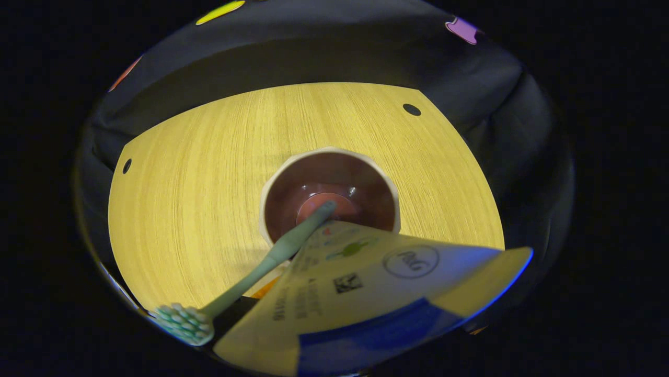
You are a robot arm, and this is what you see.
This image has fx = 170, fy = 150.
The point at x=325, y=112 is how far from the camera? roughly 416 mm
how far away is the point at x=218, y=115 from the camera in this shot roughly 379 mm
How far back from the lens is the point at x=293, y=122? roughly 397 mm
Find the distance between the point at x=218, y=272 and the camera. roughly 251 mm
quick check: the point at x=231, y=107 or the point at x=202, y=264 closer to cam? the point at x=202, y=264
Depth estimate for the point at x=416, y=221, please. roughly 356 mm
Judging from the image, how far is the point at x=202, y=264 from the point at x=416, y=221? roughly 498 mm
